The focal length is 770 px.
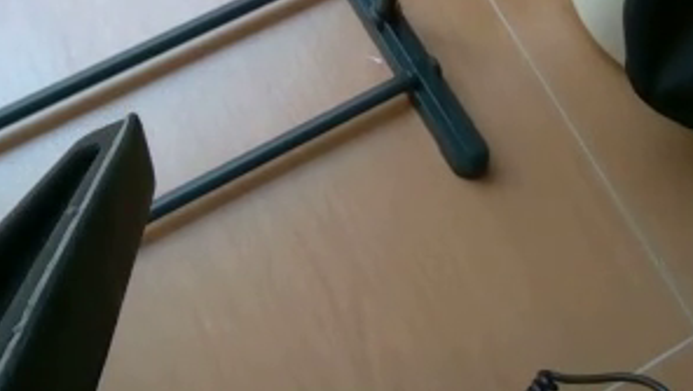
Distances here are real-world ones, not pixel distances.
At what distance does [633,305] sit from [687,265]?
2.99 inches

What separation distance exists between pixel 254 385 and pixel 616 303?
0.378m

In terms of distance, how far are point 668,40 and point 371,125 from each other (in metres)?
0.320

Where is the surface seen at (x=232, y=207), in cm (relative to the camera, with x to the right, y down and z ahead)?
(-11.7, 1.2, 80.5)

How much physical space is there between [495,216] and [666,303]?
19.8 cm

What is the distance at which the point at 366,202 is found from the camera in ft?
2.654

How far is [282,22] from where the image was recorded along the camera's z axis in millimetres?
865

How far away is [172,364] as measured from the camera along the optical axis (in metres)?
0.762

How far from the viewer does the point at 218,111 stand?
83.4 centimetres

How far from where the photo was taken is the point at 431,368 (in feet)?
2.507

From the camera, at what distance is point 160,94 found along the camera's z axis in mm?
838

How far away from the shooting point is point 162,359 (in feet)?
2.504

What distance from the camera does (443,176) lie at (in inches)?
32.19

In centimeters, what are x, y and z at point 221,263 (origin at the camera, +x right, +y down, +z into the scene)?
(-12.6, 6.9, 78.9)

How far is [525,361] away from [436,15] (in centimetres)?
39.5

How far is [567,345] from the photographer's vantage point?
0.772m

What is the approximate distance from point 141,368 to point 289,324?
0.149 m

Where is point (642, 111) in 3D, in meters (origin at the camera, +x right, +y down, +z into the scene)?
(0.334, -0.095, 0.843)
